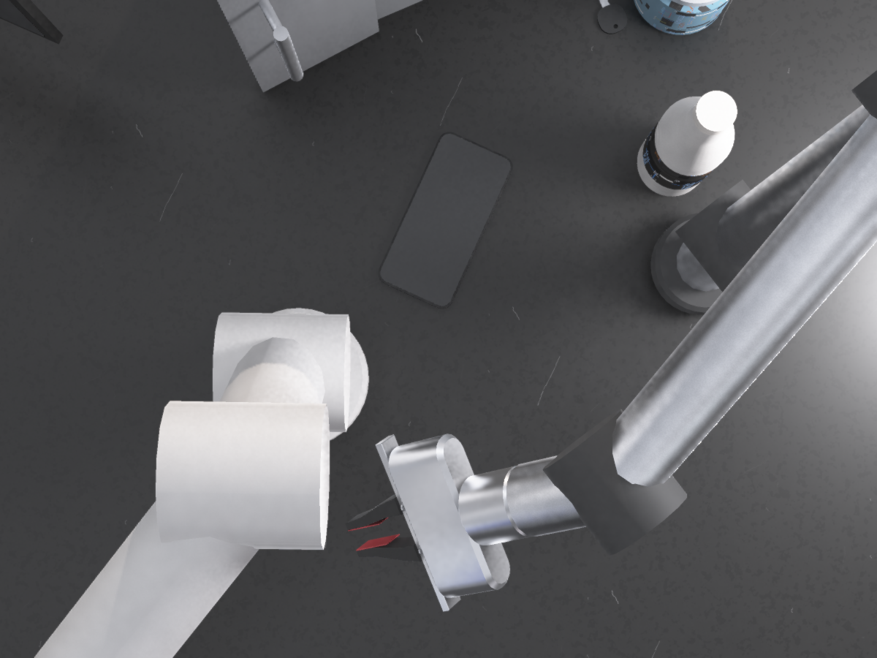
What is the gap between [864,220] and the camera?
0.939 m

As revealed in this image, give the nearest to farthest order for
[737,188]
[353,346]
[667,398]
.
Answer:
[667,398], [737,188], [353,346]

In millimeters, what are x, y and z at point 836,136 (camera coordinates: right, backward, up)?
(242, -1007, 117)

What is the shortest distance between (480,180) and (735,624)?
0.441 m

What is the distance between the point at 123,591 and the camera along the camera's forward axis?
3.331 ft

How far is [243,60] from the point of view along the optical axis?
4.757ft

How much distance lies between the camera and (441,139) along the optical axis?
1.438 m

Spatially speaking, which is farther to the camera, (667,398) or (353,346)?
(353,346)

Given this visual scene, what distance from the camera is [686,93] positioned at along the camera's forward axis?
1.449m

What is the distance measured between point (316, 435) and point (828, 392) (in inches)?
23.73

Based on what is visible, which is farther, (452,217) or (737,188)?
(452,217)

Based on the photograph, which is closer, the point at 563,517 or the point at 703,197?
the point at 563,517

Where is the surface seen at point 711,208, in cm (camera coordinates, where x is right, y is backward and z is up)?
(20.3, -122.9, 8.9)

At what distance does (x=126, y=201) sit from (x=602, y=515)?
0.585m

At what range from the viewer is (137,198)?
144.2 centimetres

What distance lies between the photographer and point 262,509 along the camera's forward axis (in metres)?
0.987

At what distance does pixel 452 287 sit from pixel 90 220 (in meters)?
0.320

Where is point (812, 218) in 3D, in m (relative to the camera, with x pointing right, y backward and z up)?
(0.215, -0.951, 0.063)

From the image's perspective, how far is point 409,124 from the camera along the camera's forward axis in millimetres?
1447

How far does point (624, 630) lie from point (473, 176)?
412 millimetres

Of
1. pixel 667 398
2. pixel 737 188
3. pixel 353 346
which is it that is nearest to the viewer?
pixel 667 398

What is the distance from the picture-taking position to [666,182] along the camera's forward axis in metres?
1.383

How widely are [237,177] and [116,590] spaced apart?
51.7 cm
